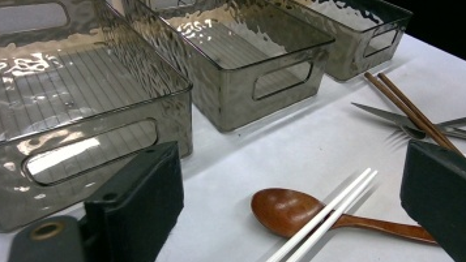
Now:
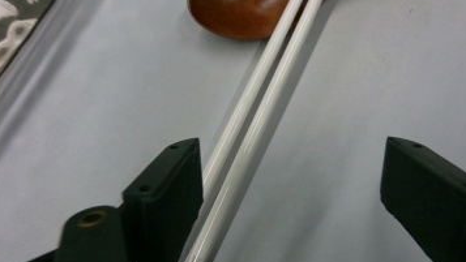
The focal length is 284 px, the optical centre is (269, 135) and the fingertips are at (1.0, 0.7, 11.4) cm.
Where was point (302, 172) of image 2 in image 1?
out of view
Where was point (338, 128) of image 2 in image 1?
out of view
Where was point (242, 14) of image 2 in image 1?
[278, 217]
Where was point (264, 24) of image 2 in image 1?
[289, 228]
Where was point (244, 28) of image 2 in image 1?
[277, 225]
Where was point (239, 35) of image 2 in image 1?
[272, 228]
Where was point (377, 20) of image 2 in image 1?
[357, 256]
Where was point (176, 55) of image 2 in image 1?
[227, 222]
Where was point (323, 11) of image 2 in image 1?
[326, 236]
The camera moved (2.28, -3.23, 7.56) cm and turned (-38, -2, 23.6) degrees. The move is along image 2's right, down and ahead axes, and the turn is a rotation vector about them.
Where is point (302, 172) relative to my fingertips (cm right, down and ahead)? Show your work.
In image 1: out of view, so can't triangulate
Depth by eye ≈ 13.6 cm
Right of the camera = (x - centre x) * depth / focal length = (302 - 269) * 13.6 / 284 = 1.6 cm
Down from the camera = (y - centre y) * depth / focal length = (172 - 135) * 13.6 / 284 = 1.8 cm
From the fingertips = (right, down, depth) - fingertips = (1.6, 1.8, 13.6) - (1.0, 0.7, 11.4) = (0.6, 1.1, 2.2) cm
Between the fingers? no
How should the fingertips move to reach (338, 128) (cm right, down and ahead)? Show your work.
In image 1: out of view, so can't triangulate
Depth by eye ≈ 13.7 cm
Right of the camera = (x - centre x) * depth / focal length = (338 - 269) * 13.7 / 284 = 3.3 cm
Down from the camera = (y - centre y) * depth / focal length = (128 - 135) * 13.7 / 284 = -0.3 cm
From the fingertips = (right, down, depth) - fingertips = (3.3, -0.3, 13.7) - (1.0, 0.7, 11.4) = (2.3, -1.0, 2.3) cm
Between the fingers? no
